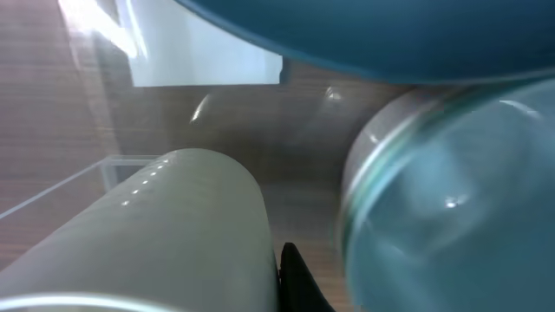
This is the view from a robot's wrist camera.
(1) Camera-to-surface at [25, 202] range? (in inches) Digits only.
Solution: 6.9
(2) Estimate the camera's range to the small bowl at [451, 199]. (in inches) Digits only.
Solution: 5.5
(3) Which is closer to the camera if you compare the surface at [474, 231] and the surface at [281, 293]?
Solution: surface at [281, 293]
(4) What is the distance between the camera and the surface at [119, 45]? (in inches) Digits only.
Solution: 5.4
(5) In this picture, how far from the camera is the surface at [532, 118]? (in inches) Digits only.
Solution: 4.7
